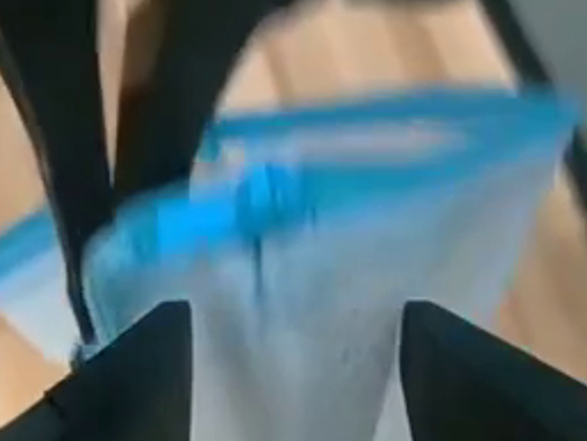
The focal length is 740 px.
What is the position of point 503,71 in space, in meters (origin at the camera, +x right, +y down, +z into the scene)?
(0.128, -0.092, 0.467)

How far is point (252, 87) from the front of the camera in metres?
0.49

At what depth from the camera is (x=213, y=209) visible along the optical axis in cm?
14.4

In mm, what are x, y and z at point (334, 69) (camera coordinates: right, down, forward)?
(26, -98, 485)

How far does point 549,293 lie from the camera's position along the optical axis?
1.361ft

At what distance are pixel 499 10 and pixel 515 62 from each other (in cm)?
4.1

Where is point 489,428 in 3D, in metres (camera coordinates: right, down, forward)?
(0.020, 0.022, 0.079)

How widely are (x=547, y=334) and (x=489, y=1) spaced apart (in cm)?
21.9

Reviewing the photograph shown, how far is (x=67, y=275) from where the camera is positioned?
0.14 metres

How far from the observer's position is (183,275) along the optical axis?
0.471 feet

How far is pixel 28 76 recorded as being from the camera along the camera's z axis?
122 millimetres

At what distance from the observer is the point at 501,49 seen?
1.555 ft

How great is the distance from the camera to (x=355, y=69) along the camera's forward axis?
0.48 meters

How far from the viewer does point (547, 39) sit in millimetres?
1263

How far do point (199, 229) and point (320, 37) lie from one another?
375 millimetres
